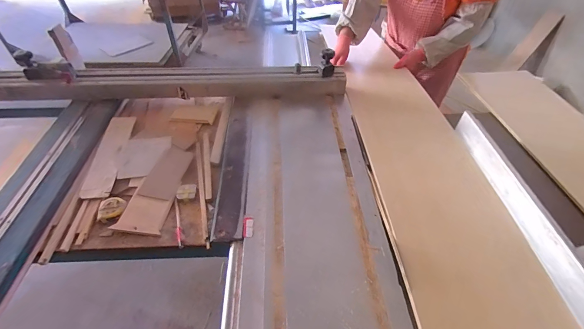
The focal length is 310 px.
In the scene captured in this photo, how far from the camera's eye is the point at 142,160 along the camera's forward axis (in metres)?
0.802

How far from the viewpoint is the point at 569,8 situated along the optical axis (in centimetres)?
206.8

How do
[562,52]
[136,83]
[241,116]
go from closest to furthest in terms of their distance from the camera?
1. [241,116]
2. [136,83]
3. [562,52]

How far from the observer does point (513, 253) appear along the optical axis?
0.581 m

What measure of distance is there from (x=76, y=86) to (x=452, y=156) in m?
1.066

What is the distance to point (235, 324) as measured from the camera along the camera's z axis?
50.3 centimetres

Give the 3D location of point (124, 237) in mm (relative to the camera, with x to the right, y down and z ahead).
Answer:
(-361, 158, 658)

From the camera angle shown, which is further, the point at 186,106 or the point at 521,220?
the point at 186,106

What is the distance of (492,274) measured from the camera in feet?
1.811

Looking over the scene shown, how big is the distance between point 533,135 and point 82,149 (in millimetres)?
1257

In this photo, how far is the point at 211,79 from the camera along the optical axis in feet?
3.106

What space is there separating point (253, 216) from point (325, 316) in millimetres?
237

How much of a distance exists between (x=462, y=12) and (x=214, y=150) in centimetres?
97.6

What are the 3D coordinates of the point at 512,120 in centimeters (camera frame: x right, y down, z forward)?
(66.1, -13.2, 91.4)

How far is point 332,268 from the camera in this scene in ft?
1.876

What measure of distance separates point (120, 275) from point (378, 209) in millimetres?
1254

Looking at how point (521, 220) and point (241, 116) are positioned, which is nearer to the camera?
point (521, 220)

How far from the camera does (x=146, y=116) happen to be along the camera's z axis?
0.873 metres

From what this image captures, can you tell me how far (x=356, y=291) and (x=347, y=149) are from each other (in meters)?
0.367

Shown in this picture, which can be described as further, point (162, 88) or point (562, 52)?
point (562, 52)

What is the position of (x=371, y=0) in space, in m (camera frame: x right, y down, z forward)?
(0.298, -0.613, 1.140)

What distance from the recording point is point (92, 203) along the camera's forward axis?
0.704 metres

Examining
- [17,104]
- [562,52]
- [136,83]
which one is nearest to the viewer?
[136,83]
